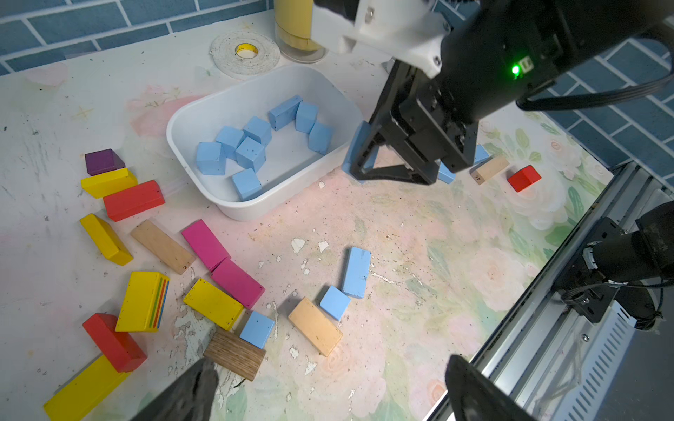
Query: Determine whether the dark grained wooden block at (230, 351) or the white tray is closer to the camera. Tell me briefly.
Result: Going with the dark grained wooden block.
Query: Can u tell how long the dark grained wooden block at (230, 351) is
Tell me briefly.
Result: 58 mm.
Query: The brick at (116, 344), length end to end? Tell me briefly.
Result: That's around 66 mm.
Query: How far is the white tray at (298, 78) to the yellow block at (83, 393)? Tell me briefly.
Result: 426 mm or so.
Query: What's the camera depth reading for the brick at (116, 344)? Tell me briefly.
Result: 229 mm, roughly.
